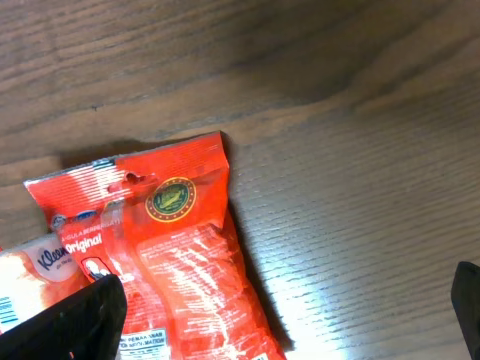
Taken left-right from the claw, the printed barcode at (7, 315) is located one hundred thirty-seven millimetres left.
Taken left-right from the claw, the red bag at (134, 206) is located eighty-three millimetres left.
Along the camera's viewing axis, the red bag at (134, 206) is one hundred eighty-two millimetres out.
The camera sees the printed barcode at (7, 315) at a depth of one hundred sixty-one millimetres.
